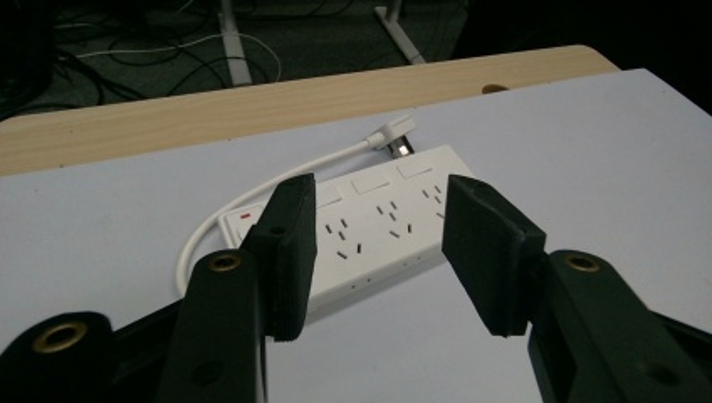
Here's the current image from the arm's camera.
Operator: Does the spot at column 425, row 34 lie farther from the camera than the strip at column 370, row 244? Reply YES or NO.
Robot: YES.
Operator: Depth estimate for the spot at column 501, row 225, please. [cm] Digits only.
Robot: 8.3
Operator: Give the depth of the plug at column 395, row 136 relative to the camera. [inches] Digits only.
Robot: 12.8
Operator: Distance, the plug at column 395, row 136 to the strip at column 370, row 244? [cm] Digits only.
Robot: 11.1
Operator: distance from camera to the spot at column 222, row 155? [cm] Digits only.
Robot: 32.6
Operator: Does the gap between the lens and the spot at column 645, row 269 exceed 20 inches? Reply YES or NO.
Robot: NO.
